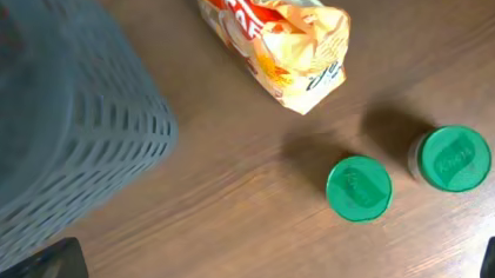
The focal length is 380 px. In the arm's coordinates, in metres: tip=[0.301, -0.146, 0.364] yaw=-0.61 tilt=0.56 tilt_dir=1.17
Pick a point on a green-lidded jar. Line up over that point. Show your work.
Green-lidded jar: pixel (358, 187)
Spot straight below the gripper: (326, 187)
Gap right in the picture ≈ 0.031 m
Gap up in the picture ≈ 0.000 m
Picture right, in the arm's axes = (cos(yaw), sin(yaw)) = (cos(-0.61), sin(-0.61)) = (0.820, -0.573)
Picture up, in the arm's axes = (-sin(yaw), cos(yaw)) = (0.573, 0.820)
Move = gap right × picture right + gap up × picture up = 0.031 × (0.820, -0.573) + 0.000 × (0.573, 0.820) = (0.025, -0.018) m
New position = tip + move = (0.301, -0.146) + (0.025, -0.018) = (0.326, -0.164) m
Distance to move = √(0.025² + (-0.018)²) = 0.031 m
Lined up to begin with (within 0.02 m)? 0.031 ≥ 0.02, so no
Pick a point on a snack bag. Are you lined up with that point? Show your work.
Snack bag: pixel (287, 32)
Spot straight below the gripper: (326, 187)
Gap right in the picture ≈ -0.030 m
Gap up in the picture ≈ 0.132 m
Picture right, in the arm's axes = (cos(yaw), sin(yaw)) = (cos(-0.61), sin(-0.61)) = (0.820, -0.573)
Picture up, in the arm's axes = (-sin(yaw), cos(yaw)) = (0.573, 0.820)
Move = gap right × picture right + gap up × picture up = -0.030 × (0.820, -0.573) + 0.132 × (0.573, 0.820) = (0.051, 0.125) m
New position = tip + move = (0.301, -0.146) + (0.051, 0.125) = (0.352, -0.021) m
Distance to move = √(0.051² + 0.125²) = 0.135 m
Lined up (within 0.02 m)? 0.135 ≥ 0.02, so no
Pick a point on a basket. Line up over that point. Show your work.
Basket: pixel (45, 119)
Spot straight below the gripper: (326, 187)
Gap right in the picture ≈ -0.153 m
Gap up in the picture ≈ 0.047 m
Picture right, in the arm's axes = (cos(yaw), sin(yaw)) = (cos(-0.61), sin(-0.61)) = (0.820, -0.573)
Picture up, in the arm's axes = (-sin(yaw), cos(yaw)) = (0.573, 0.820)
Move = gap right × picture right + gap up × picture up = -0.153 × (0.820, -0.573) + 0.047 × (0.573, 0.820) = (-0.099, 0.126) m
New position = tip + move = (0.301, -0.146) + (-0.099, 0.126) = (0.202, -0.020) m
Distance to move = √((-0.099)² + 0.126²) = 0.160 m
Lined up to begin with (within 0.02 m)? 0.160 ≥ 0.02, so no
